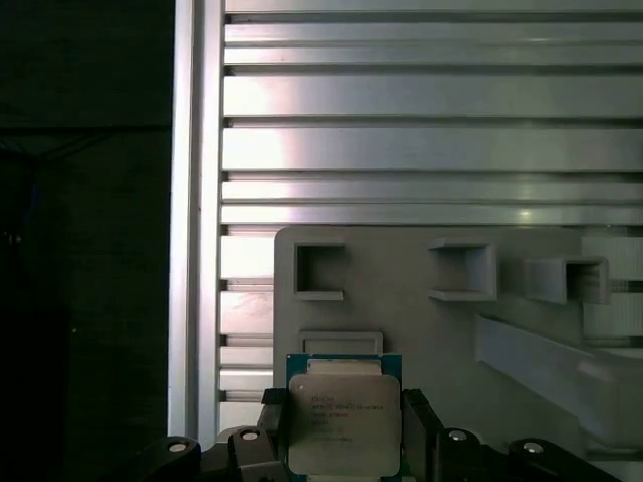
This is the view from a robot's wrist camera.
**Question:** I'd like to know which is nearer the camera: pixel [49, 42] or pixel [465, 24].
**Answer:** pixel [465, 24]

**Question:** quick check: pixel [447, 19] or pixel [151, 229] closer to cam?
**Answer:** pixel [447, 19]

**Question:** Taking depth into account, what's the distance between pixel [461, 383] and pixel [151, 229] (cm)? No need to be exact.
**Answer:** 103

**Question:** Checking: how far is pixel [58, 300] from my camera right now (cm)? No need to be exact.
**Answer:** 112

